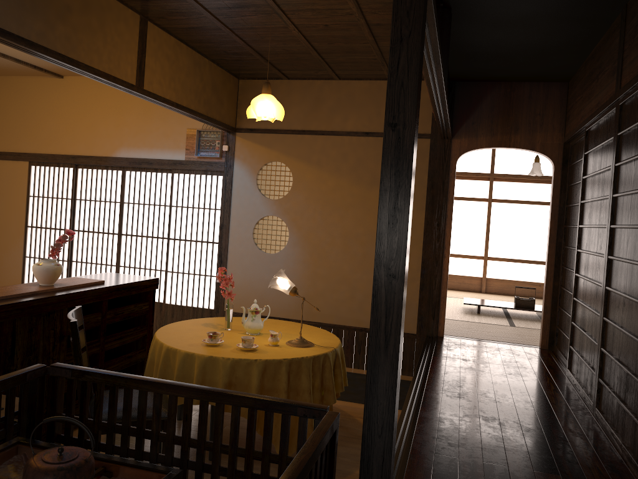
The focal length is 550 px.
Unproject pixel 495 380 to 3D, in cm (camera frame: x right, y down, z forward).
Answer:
(133, 118, 416)

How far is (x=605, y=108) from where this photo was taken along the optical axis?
375cm

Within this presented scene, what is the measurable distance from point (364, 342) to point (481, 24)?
3.32 m

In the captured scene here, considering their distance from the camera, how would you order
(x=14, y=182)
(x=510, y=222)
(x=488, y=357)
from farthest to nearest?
1. (x=510, y=222)
2. (x=14, y=182)
3. (x=488, y=357)

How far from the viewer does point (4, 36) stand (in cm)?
306

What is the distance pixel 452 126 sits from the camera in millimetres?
5573

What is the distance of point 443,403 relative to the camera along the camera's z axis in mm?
3529

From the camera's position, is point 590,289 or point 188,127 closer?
point 590,289

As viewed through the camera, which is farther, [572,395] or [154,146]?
[154,146]

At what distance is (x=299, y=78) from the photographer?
236 inches

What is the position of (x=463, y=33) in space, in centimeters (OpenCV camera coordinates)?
(109, -143, 417)

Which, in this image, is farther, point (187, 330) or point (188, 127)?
point (188, 127)

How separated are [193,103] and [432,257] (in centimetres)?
279

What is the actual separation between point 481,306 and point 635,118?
5126mm

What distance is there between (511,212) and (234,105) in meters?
9.33

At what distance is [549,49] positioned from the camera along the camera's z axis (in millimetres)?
4390

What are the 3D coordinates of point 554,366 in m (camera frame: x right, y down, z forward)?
(2.01, 1.22, 4.71)

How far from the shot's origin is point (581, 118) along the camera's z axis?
458 centimetres

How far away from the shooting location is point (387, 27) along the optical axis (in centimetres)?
421

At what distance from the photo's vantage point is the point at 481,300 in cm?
771

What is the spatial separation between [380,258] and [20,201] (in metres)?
6.42

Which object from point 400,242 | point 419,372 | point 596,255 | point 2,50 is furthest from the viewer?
point 2,50

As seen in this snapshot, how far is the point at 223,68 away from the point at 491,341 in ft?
12.9
